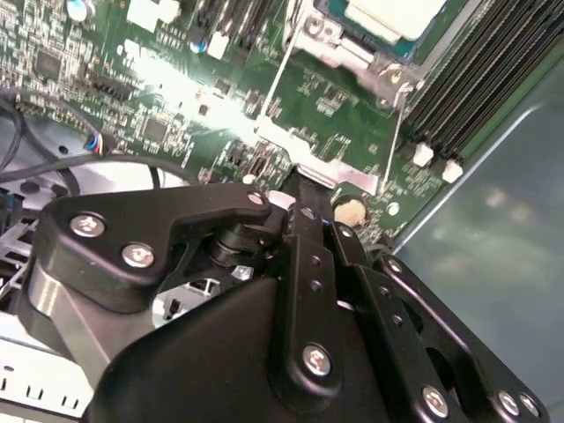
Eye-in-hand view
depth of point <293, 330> 6.6 cm
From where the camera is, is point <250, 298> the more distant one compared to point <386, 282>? nope
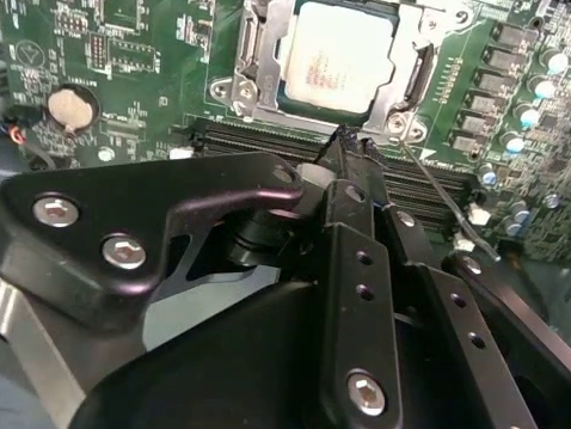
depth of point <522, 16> 18.4 cm
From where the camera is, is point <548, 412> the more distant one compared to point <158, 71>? nope
